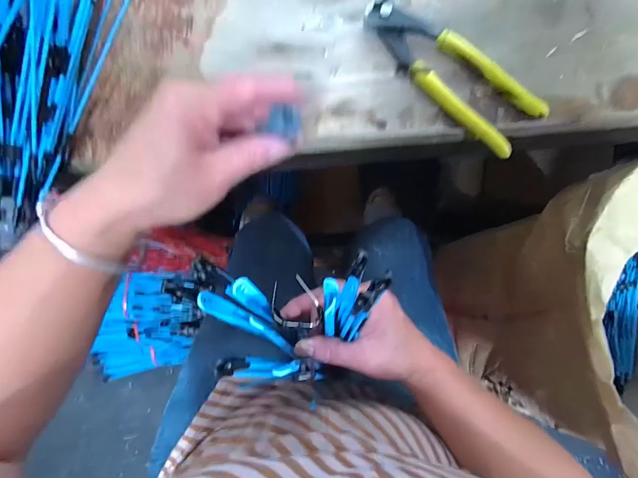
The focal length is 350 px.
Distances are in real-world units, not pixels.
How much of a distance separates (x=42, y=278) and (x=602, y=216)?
0.415 meters

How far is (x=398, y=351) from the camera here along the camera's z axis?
0.265 m

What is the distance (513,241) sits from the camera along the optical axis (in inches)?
19.85

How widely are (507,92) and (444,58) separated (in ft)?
0.192

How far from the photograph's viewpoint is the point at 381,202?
2.813 ft

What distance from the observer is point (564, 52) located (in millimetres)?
295

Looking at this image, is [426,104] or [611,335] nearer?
[426,104]

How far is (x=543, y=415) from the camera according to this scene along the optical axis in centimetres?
43.4

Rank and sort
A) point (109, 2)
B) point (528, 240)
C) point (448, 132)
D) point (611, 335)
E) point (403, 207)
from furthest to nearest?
1. point (403, 207)
2. point (611, 335)
3. point (528, 240)
4. point (109, 2)
5. point (448, 132)

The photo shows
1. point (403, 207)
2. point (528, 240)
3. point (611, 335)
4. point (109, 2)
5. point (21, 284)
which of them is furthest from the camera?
point (403, 207)

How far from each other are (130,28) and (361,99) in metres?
0.211

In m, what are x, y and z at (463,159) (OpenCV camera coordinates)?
(0.350, -0.189, 0.835)

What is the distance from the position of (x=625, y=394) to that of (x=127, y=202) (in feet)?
3.094

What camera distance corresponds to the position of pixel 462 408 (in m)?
0.261

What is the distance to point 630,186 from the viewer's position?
11.85 inches

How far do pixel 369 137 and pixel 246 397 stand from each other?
28.9 centimetres

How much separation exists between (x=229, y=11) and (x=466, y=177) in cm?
68.4

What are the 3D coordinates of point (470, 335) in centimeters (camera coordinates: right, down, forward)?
(29.8, 19.1, 65.8)

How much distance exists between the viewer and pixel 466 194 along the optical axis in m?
0.849

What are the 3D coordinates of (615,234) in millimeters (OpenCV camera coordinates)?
(253, -3, 288)

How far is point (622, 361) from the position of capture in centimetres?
66.6

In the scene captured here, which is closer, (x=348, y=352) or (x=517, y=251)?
(x=348, y=352)

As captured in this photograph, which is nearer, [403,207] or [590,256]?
[590,256]
